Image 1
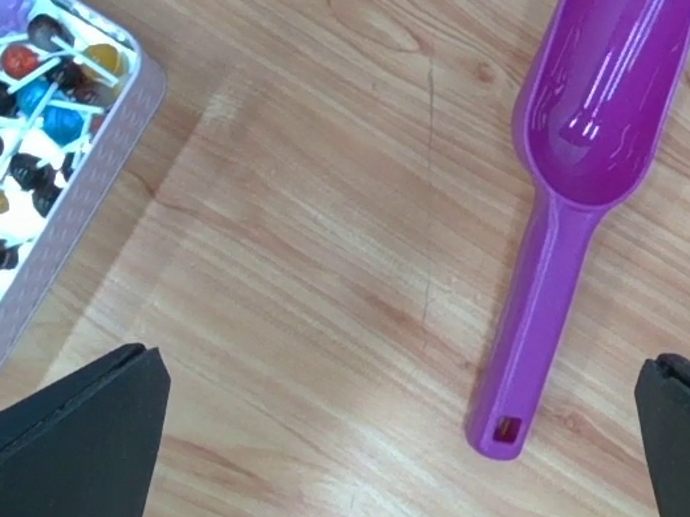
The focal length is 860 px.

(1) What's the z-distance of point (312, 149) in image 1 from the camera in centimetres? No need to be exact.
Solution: 37 centimeters
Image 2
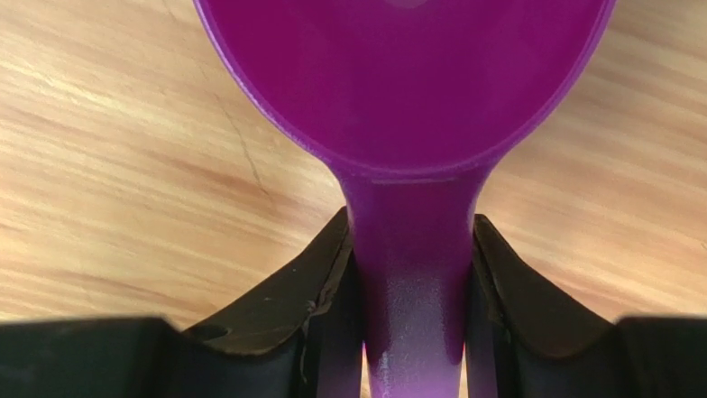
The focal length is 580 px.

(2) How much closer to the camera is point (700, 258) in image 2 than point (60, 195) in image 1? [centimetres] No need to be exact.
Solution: 14 centimeters
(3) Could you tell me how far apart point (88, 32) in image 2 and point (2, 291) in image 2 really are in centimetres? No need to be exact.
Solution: 18 centimeters
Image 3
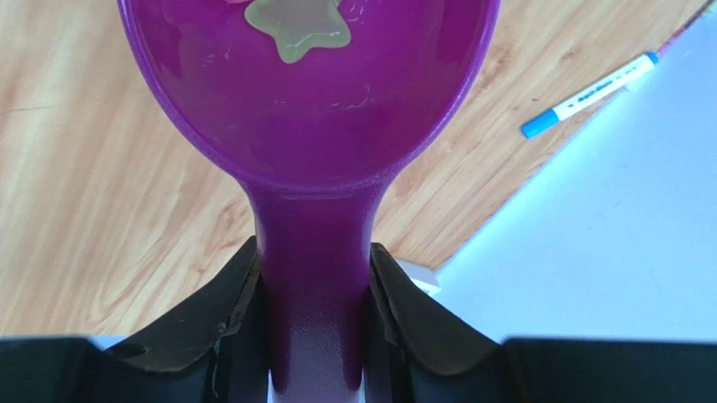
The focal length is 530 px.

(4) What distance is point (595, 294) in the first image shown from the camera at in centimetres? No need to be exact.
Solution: 38 centimeters
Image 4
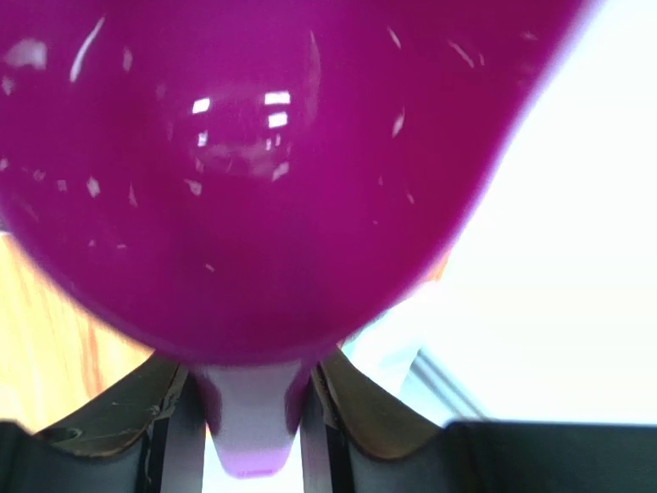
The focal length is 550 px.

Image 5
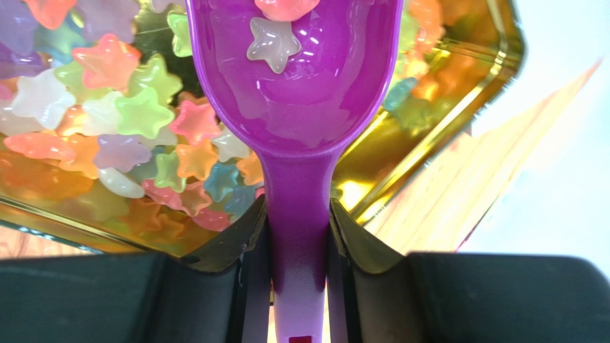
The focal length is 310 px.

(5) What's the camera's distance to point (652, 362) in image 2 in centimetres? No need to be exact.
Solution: 3 centimeters
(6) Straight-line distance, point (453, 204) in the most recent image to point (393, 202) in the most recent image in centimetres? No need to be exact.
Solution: 7 centimeters
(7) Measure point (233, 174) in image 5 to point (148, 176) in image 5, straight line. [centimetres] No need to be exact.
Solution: 4 centimeters
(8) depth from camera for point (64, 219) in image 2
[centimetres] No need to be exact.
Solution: 23 centimeters
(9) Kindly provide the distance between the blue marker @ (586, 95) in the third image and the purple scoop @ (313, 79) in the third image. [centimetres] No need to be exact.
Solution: 43 centimeters
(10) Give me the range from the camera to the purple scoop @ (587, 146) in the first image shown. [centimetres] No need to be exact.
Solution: 35 centimeters
